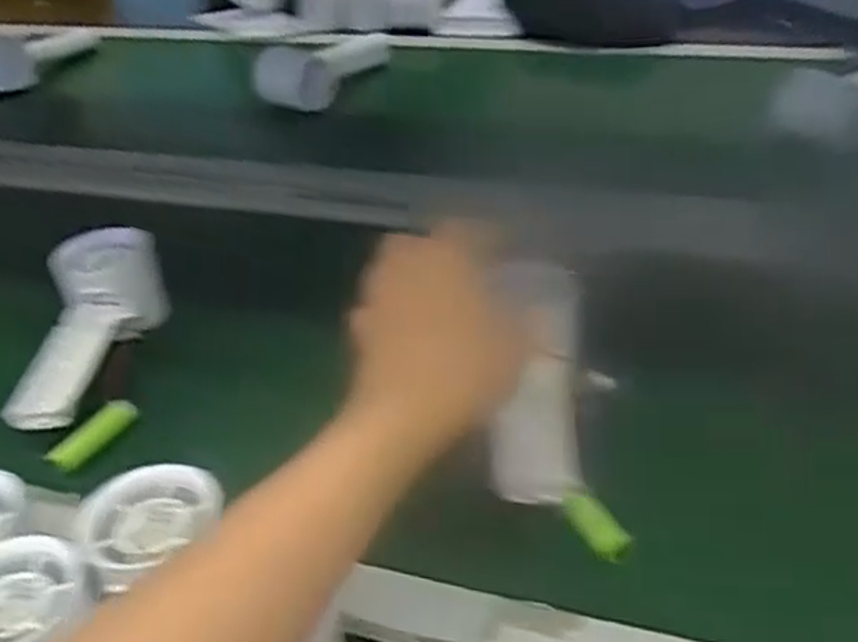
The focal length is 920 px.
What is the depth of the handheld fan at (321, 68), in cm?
94.9
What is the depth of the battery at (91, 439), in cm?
51.6
